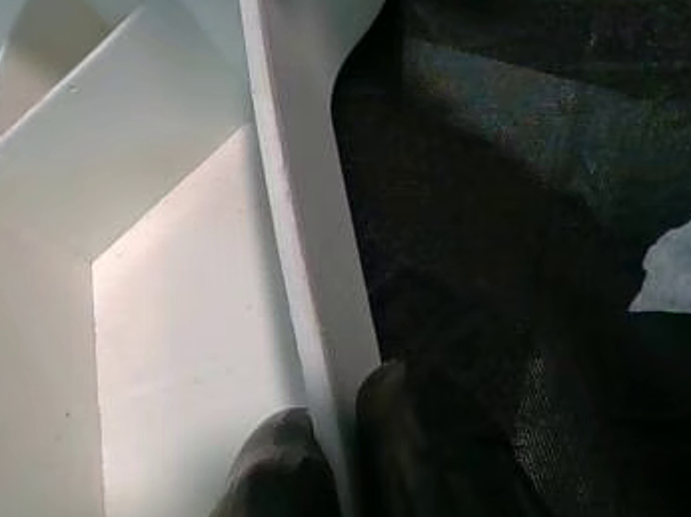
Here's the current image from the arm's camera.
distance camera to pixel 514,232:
12.0 cm
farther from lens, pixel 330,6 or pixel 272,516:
Pixel 330,6
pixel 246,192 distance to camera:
14.3 cm
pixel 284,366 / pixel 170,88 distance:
5.2 cm
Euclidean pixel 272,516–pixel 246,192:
8.3 cm
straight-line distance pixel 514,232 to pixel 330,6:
4.8 cm
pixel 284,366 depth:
12.4 cm
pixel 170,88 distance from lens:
13.9 cm
